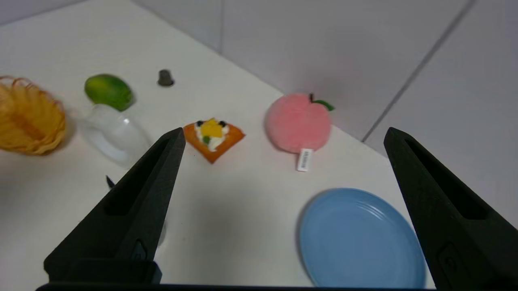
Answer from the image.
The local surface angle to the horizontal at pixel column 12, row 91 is 14°.
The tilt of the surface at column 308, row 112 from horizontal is 8°.
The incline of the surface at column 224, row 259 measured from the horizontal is 0°.
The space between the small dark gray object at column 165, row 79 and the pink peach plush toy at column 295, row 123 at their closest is 21.9 cm.
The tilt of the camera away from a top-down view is 38°.
